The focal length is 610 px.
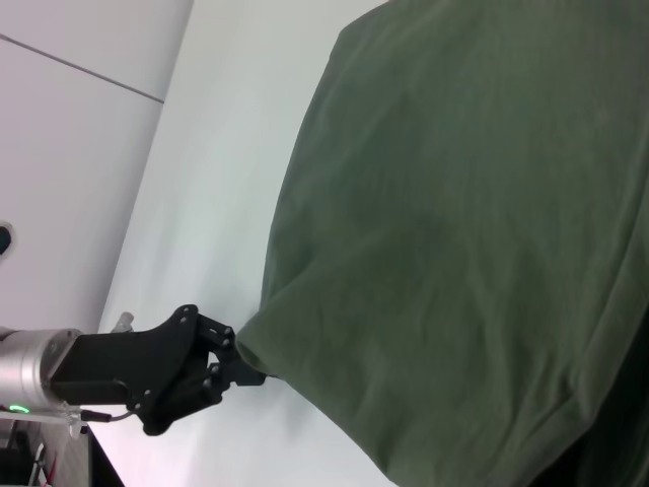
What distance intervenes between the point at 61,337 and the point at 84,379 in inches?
1.91

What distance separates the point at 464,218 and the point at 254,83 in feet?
1.090

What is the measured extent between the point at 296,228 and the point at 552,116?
0.178m

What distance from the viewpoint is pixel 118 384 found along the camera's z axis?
0.392 metres

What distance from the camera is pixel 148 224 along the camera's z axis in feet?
2.371

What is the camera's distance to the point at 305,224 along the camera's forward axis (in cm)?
39.3

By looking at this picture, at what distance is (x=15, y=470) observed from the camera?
353.9cm

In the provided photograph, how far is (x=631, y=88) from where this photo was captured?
0.817ft

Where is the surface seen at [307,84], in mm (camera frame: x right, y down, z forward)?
(-18, -126, 483)

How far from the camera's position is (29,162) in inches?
28.42

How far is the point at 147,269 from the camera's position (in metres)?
0.685

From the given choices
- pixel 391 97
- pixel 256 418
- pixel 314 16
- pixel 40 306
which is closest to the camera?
pixel 391 97

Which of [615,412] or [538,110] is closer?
[615,412]

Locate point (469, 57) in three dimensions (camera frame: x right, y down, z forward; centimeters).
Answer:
(7.3, -9.9, 32.5)

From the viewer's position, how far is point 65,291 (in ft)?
2.508

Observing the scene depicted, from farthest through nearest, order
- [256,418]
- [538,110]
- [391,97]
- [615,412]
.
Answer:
[256,418] > [391,97] > [538,110] > [615,412]

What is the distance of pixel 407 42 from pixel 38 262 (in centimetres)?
56.1

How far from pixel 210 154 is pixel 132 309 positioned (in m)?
0.208

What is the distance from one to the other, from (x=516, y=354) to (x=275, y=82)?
35.7cm

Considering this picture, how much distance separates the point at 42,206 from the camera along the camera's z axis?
0.735m

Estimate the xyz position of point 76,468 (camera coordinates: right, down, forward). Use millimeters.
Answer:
(-1225, 1075, 2993)

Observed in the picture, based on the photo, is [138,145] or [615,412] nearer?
[615,412]

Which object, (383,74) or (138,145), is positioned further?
(138,145)
